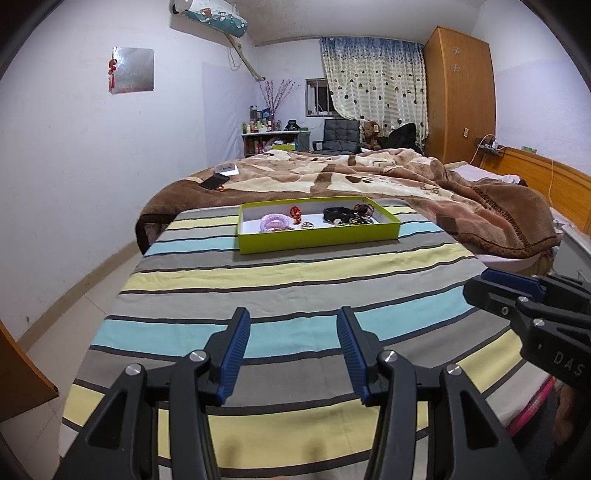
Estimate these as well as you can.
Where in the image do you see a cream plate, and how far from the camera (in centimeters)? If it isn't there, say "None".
None

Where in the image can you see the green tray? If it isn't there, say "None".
<318, 238>

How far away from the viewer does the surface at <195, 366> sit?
7 centimetres.

